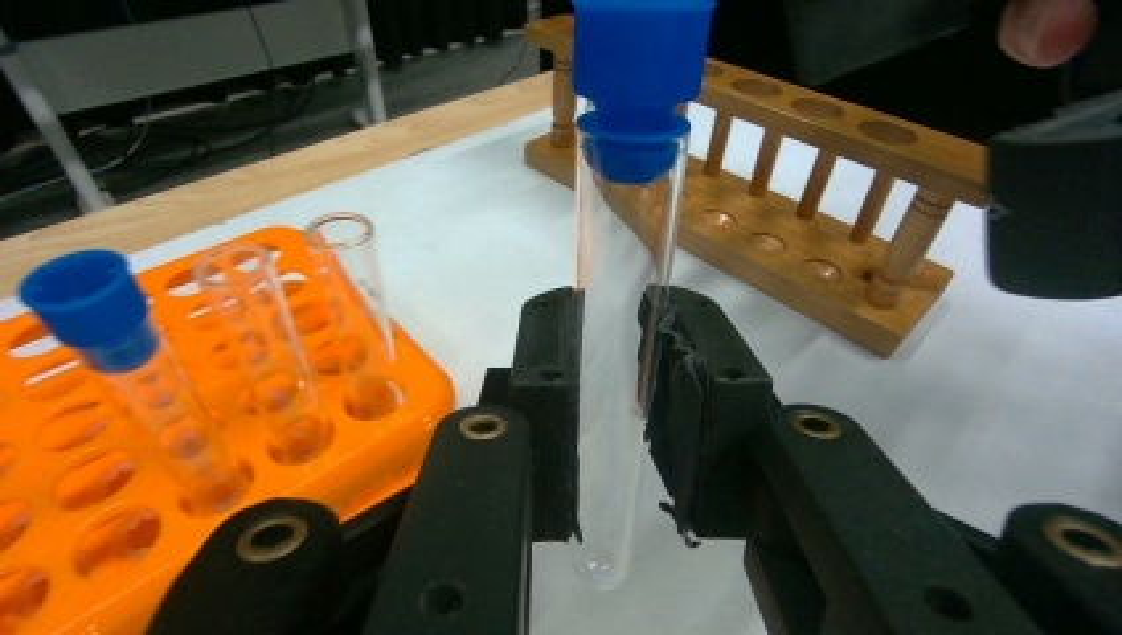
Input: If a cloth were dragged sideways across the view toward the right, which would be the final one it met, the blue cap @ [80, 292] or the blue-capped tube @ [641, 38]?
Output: the blue-capped tube
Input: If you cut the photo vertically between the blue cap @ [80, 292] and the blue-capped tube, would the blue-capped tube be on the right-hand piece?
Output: yes
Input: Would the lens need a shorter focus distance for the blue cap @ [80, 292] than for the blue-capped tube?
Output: no
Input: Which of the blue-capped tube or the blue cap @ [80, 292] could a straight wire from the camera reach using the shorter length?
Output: the blue-capped tube
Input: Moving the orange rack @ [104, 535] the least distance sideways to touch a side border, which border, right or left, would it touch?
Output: left
